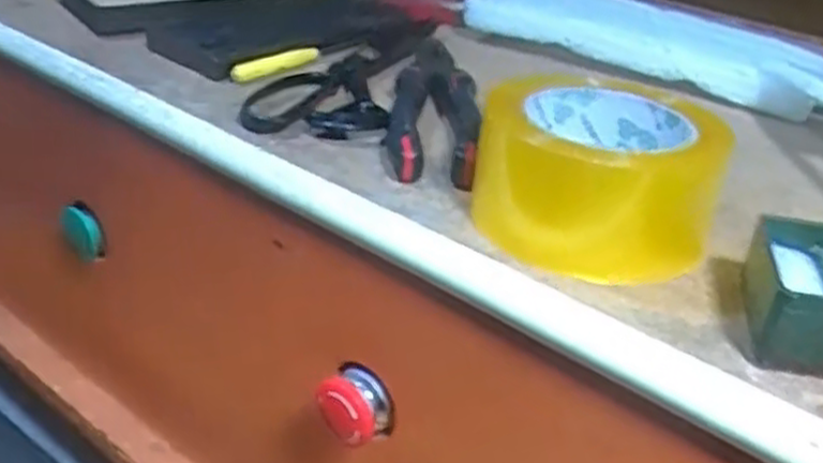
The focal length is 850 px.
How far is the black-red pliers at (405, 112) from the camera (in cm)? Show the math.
Edges: (434, 38), (415, 182)
Real span parallel to the image plane ≈ 8.9 cm
Span in the image = √((434 − 415)² + (182 − 38)²) = 145 px
Distance from the camera = focal length × real span / span in the image = 850 × 8.9 / 145 = 52.2 cm
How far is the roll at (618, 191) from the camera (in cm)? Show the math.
Edges: (474, 171), (726, 171)
Real span parallel to the image plane ≈ 12.5 cm
Span in the image = 726 − 474 = 252 px
Distance from the camera = focal length × real span / span in the image = 850 × 12.5 / 252 = 42.2 cm
